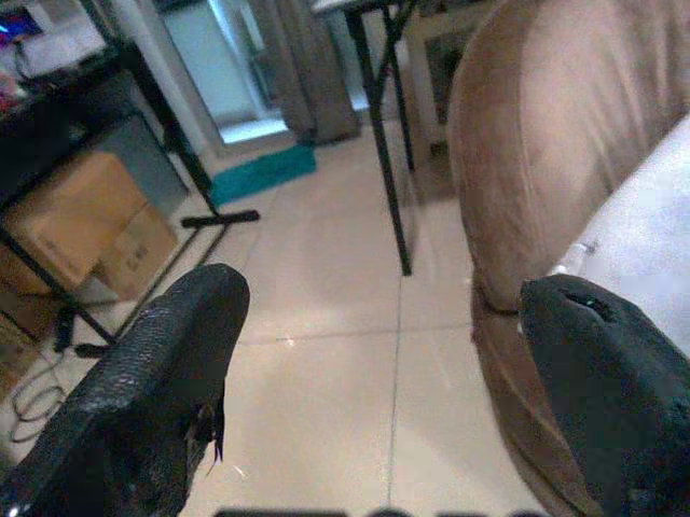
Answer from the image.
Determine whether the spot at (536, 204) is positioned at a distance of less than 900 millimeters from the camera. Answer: yes
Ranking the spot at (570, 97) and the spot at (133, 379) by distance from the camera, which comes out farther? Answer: the spot at (570, 97)
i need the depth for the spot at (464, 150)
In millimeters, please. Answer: about 513 millimeters
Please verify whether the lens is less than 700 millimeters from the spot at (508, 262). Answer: yes
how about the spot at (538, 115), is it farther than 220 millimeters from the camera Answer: yes
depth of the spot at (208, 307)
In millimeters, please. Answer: about 78 millimeters
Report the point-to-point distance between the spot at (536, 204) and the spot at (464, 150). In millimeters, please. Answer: about 101 millimeters
